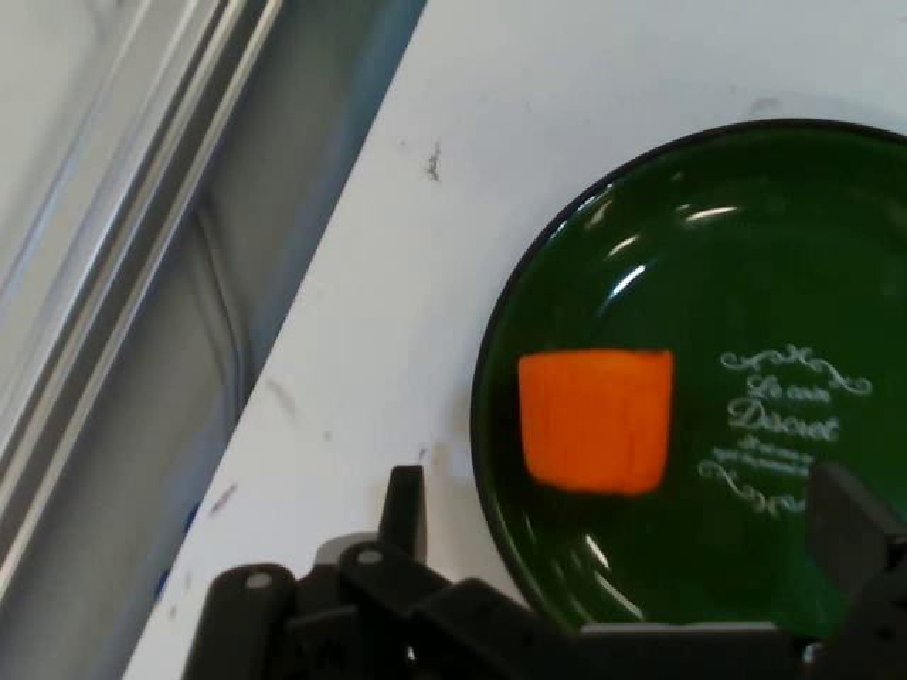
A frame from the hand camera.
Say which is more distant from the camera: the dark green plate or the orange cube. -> the dark green plate
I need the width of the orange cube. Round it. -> approx. 2 inches
